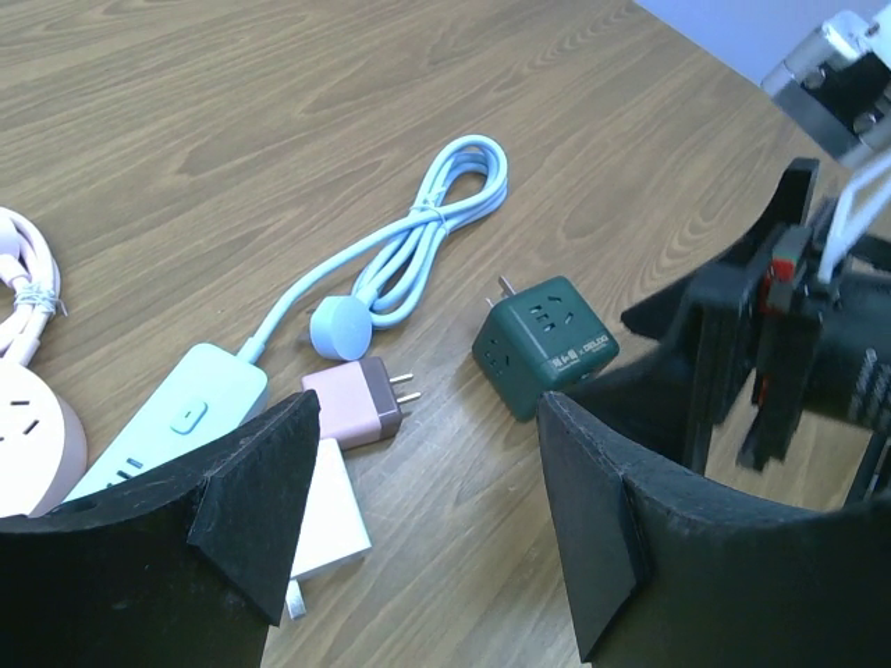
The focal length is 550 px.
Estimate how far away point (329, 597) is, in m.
0.26
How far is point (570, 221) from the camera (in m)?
0.42
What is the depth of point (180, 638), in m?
0.07
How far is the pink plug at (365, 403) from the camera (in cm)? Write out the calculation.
Real span ≈ 4.4 cm
Edge pixels: (352, 362), (377, 440)
Apparent span = sqrt((377 - 352)^2 + (440 - 362)^2) = 82 px
Depth = focal length * real span / apparent span = 550 * 4.4 / 82 = 29.5 cm
